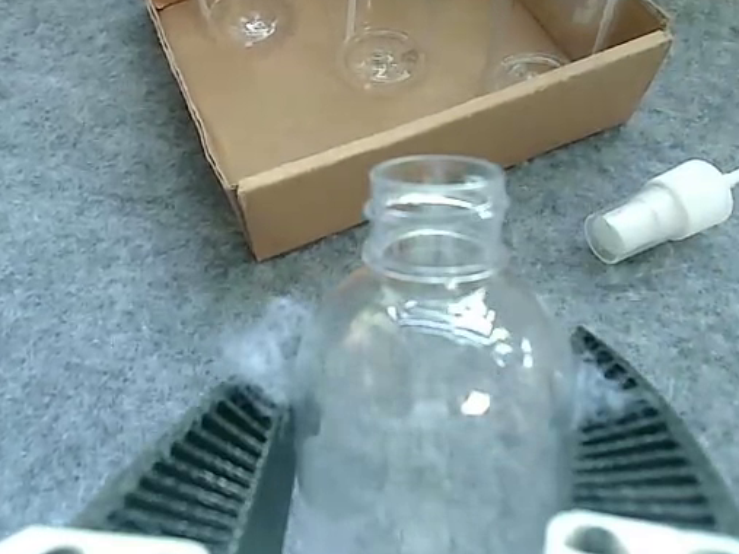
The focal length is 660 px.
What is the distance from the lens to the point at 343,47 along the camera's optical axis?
27.2 cm

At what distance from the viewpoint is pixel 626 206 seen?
0.692 ft

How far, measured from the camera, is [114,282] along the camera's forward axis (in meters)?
0.219

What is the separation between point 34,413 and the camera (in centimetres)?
19.7

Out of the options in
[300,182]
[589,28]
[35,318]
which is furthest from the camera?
[589,28]

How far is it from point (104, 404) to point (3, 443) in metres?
0.030

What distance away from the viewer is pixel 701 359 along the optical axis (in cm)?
20.2

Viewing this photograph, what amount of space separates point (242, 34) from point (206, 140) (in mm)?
101

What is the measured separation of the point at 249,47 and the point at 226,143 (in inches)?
2.09

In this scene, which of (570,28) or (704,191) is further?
(570,28)

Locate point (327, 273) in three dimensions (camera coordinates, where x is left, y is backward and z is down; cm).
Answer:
(1.4, -21.9, -0.1)

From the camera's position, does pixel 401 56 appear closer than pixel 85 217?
No

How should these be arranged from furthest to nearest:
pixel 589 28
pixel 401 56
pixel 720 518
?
1. pixel 401 56
2. pixel 589 28
3. pixel 720 518

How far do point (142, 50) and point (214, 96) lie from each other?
4.8 centimetres

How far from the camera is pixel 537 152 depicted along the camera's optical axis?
23.7 cm

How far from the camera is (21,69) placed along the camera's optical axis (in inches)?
10.72

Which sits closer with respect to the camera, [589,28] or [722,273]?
[722,273]

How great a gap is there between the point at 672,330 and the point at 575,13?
0.416ft

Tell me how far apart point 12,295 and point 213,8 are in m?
0.148

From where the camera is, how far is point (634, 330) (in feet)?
0.681

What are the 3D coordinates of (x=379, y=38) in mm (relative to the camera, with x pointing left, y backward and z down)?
(-4, -274, -100)

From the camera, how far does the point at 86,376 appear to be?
202mm

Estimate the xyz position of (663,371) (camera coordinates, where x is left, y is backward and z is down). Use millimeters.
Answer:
(-88, -201, 28)
